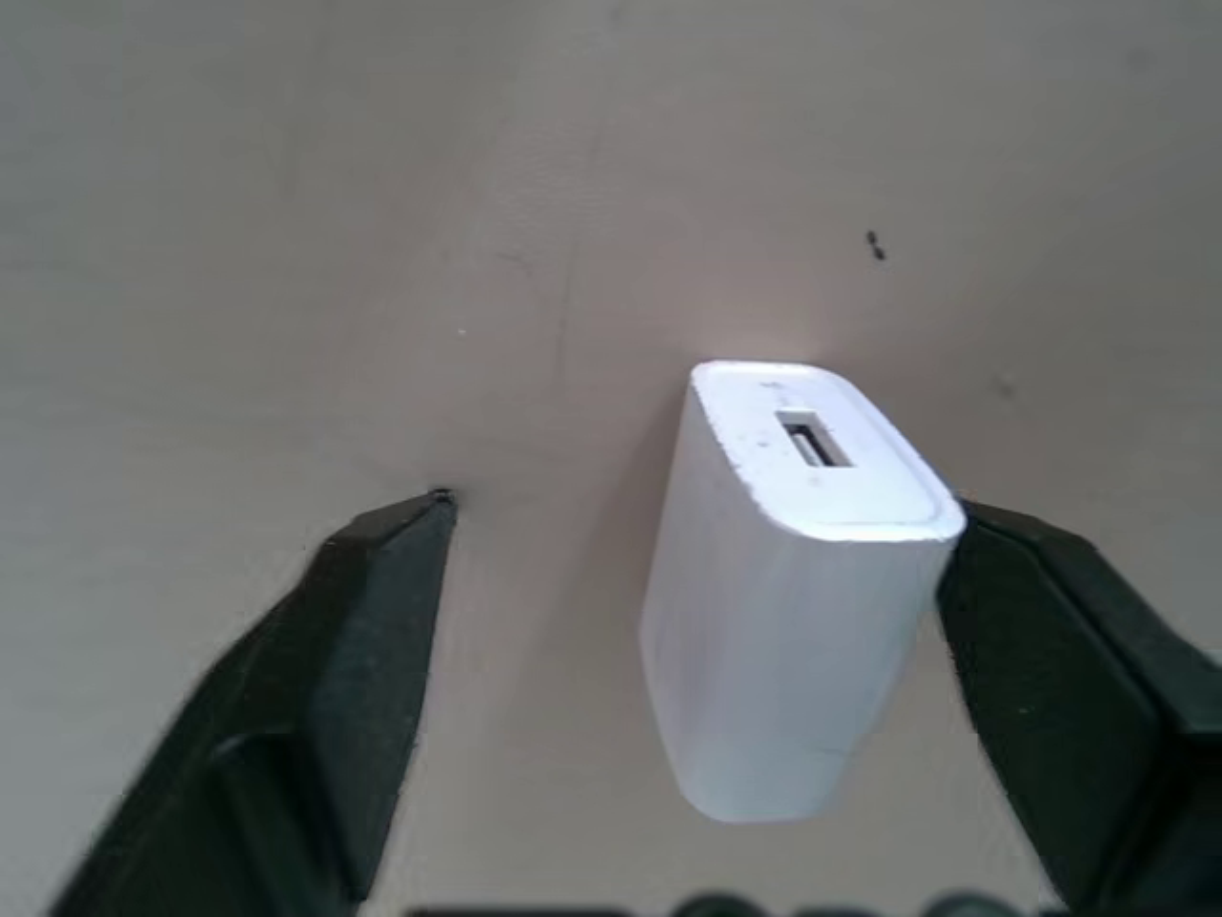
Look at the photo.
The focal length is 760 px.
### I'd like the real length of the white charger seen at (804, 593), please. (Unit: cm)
My estimate is 6.0 cm.

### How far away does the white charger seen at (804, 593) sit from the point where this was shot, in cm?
Close to 7.9 cm.

